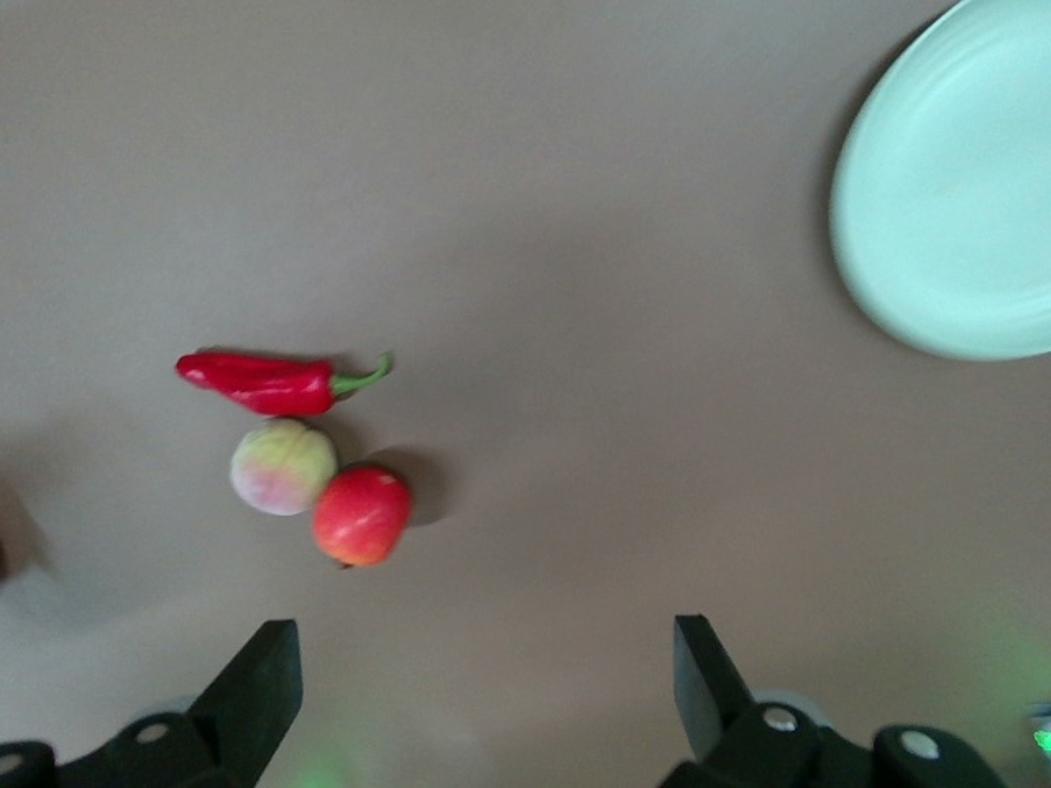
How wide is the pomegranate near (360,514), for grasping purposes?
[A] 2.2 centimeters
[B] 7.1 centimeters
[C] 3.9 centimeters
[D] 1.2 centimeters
[B]
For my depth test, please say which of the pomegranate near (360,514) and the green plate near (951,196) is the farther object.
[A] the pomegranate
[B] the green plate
[A]
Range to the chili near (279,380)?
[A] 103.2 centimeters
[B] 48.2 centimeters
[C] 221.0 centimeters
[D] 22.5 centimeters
[B]
